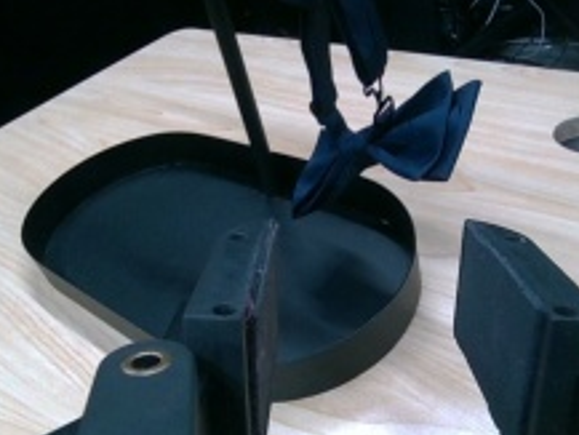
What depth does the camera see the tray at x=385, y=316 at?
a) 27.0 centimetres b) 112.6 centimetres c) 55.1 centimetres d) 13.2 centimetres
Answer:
a)
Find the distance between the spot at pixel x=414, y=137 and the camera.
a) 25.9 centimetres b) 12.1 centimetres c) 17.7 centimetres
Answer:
a)
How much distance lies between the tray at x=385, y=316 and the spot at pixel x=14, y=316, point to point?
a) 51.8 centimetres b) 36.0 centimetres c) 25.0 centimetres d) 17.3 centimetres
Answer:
c)
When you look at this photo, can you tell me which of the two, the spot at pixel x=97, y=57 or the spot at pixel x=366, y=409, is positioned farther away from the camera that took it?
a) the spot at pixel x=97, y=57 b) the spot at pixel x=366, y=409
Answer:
a)
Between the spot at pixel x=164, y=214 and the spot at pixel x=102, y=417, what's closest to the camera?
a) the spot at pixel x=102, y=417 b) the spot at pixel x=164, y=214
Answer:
a)
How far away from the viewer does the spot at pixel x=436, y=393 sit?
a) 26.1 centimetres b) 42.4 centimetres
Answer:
a)
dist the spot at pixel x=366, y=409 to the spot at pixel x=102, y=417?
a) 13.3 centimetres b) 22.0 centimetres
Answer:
b)
